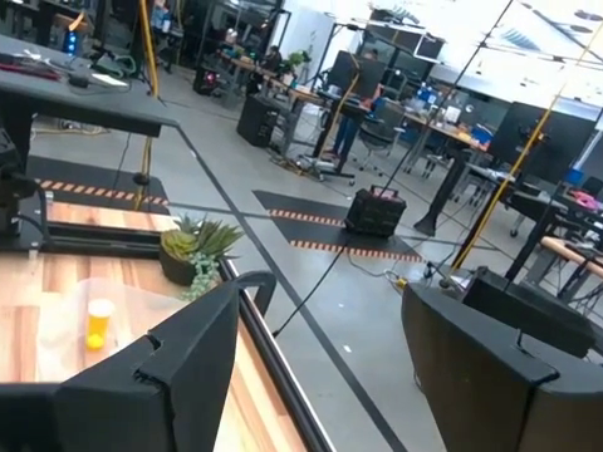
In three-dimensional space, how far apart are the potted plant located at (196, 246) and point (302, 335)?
approx 62.2 inches
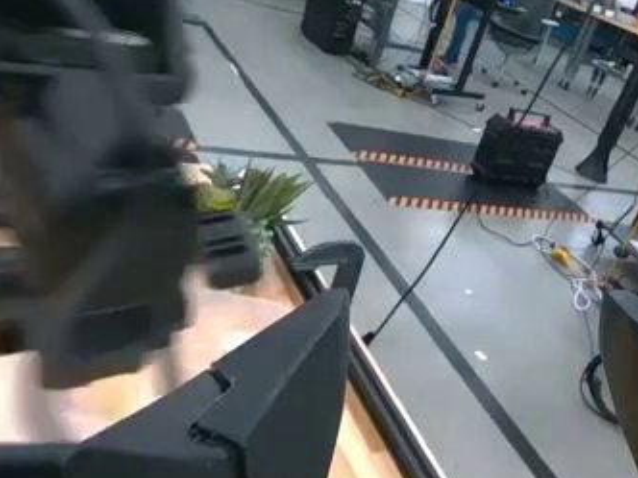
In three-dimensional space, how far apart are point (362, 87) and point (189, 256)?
approx 178.1 inches
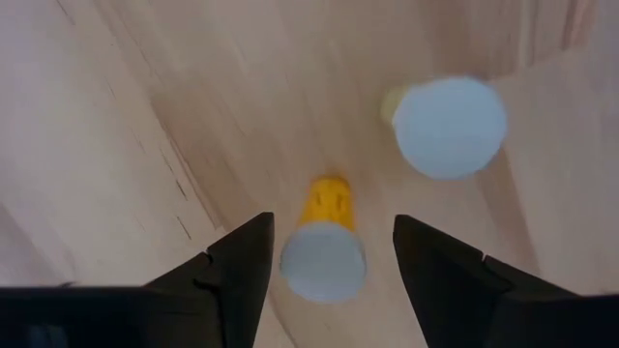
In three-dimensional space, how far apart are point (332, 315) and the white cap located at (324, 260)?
approx 3.8 inches
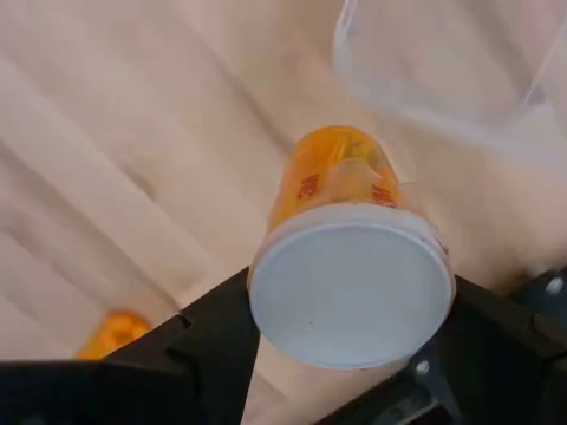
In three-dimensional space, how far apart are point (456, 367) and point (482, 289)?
approx 0.7 inches
